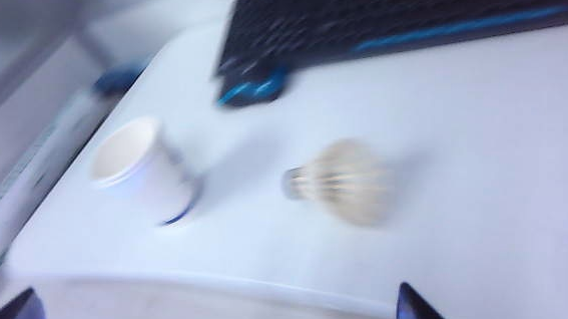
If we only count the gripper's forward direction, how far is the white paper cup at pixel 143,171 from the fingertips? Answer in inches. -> 9.3 in
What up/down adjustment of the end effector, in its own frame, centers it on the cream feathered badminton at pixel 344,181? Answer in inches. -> down by 5.8 in
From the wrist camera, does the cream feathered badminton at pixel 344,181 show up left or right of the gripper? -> right
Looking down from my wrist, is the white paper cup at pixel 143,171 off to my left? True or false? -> true
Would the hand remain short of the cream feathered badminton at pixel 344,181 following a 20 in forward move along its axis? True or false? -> false
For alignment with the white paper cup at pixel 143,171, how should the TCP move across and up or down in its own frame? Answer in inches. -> left by 3.8 in, then down by 6.2 in
